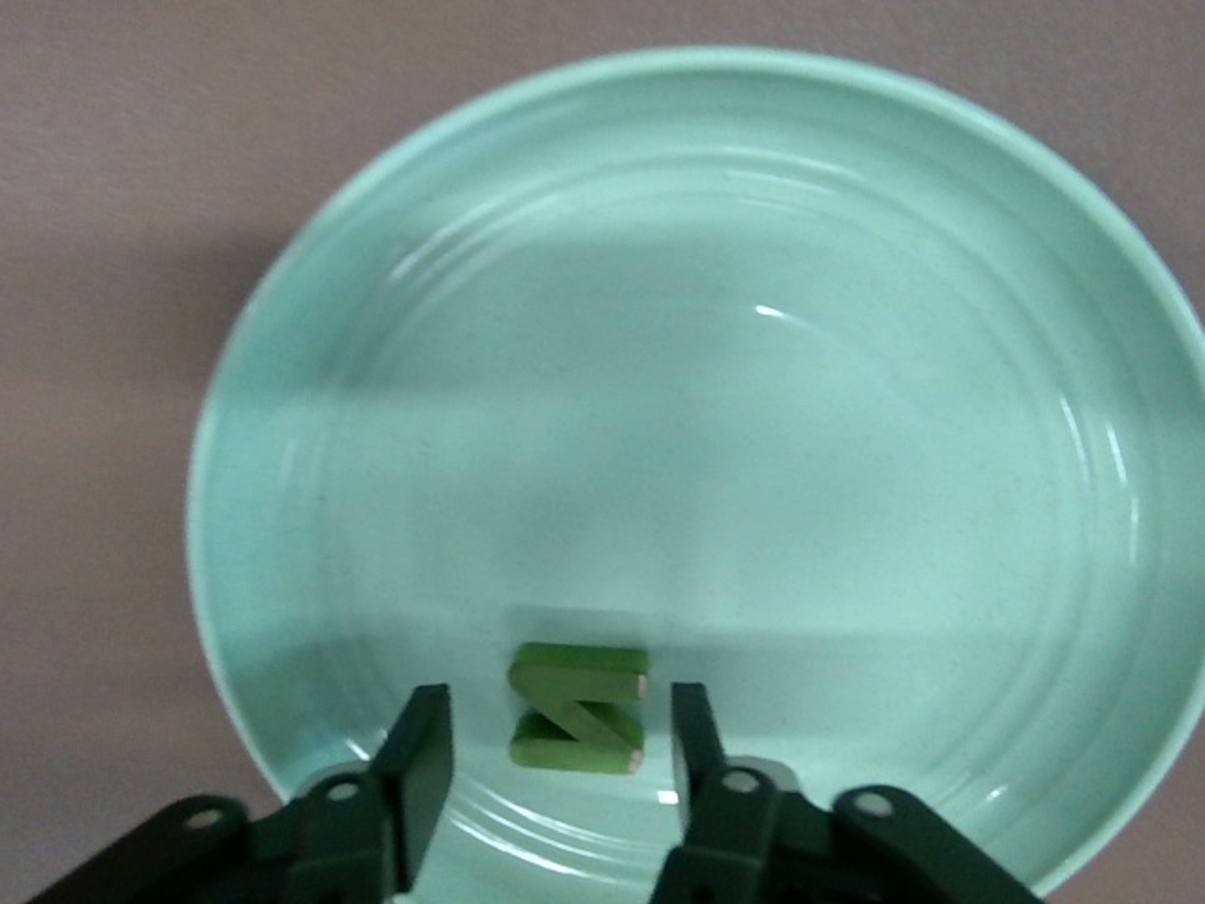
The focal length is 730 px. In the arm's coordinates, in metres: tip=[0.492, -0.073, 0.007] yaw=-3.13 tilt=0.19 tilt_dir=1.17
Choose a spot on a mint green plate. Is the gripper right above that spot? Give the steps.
Mint green plate: pixel (746, 366)
Where the gripper would land: (559, 716)
Gap right in the picture ≈ 0.039 m
Gap up in the picture ≈ 0.079 m
Picture right, in the arm's axes = (cos(yaw), sin(yaw)) = (cos(-3.13), sin(-3.13)) = (-1.000, -0.012)
Picture up, in the arm's axes = (-sin(yaw), cos(yaw)) = (0.012, -1.000)
Move = gap right × picture right + gap up × picture up = 0.039 × (-1.000, -0.012) + 0.079 × (0.012, -1.000) = (-0.038, -0.079) m
Target = tip + move = (0.492, -0.073) + (-0.038, -0.079) = (0.454, -0.152) m
Length of the move = √((-0.038)² + (-0.079)²) = 0.088 m
Lined up (within 0.02 m)? 0.088 ≥ 0.02, so no
